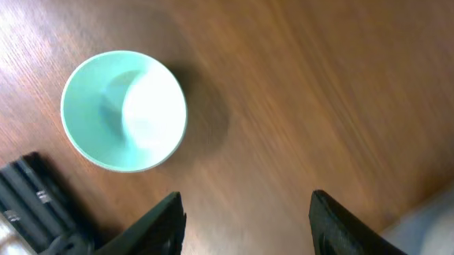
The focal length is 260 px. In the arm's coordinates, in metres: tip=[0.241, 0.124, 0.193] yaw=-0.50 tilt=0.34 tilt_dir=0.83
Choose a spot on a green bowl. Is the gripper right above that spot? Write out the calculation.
Green bowl: pixel (124, 109)
Where the gripper would land: (233, 120)
Gap right in the picture ≈ -0.122 m
Gap up in the picture ≈ 0.013 m
Picture right, in the arm's axes = (cos(yaw), sin(yaw)) = (cos(-0.50), sin(-0.50)) = (0.878, -0.479)
Picture up, in the arm's axes = (-sin(yaw), cos(yaw)) = (0.479, 0.878)
Move = gap right × picture right + gap up × picture up = -0.122 × (0.878, -0.479) + 0.013 × (0.479, 0.878) = (-0.101, 0.070) m
Goal = tip + move = (0.241, 0.124) + (-0.101, 0.070) = (0.140, 0.194) m
Distance to move = √((-0.101)² + 0.070²) = 0.123 m
Lined up (within 0.02 m)? 0.123 ≥ 0.02, so no
